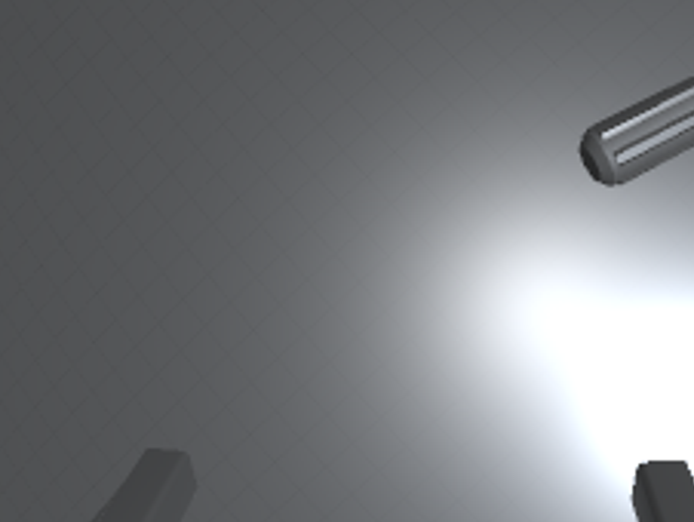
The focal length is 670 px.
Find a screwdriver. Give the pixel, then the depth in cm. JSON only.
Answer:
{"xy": [677, 118], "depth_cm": 17.8}

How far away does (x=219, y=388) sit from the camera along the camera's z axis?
0.693ft

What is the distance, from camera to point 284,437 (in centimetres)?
20.6

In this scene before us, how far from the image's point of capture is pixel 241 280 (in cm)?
21.3

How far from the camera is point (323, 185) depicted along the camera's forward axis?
0.696 ft

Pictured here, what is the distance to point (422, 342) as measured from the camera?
202 mm

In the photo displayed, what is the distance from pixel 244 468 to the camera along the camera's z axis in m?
0.207
